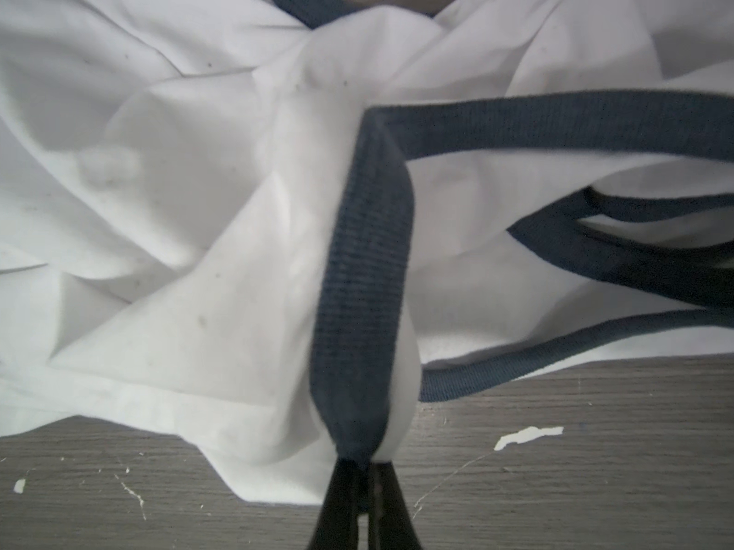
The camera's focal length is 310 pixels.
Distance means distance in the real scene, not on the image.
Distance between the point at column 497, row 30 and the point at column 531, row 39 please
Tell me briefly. approx 15 millimetres
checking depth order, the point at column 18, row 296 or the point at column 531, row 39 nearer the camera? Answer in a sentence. That's the point at column 531, row 39.
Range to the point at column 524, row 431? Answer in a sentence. Its depth is about 153 millimetres.
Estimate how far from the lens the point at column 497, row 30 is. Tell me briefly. Roughly 125 millimetres from the viewpoint.
